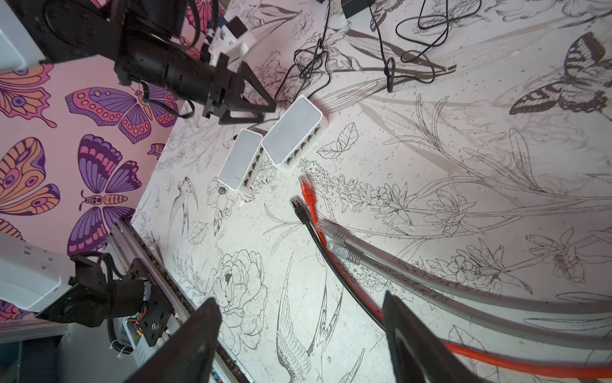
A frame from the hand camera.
How far is the red plug from the fingertips along the camera's axes (x forward, y left, z up)? Express x, y, z in centimeters as the signed offset from the fingertips to it. Answer: (20.8, -1.2, 4.3)
Work out the vector from the gripper's fingertips to the small switch, giving x, y, z in centimeters along the camera axes x forward, y left, z up. Answer: (29.0, 10.6, 9.3)
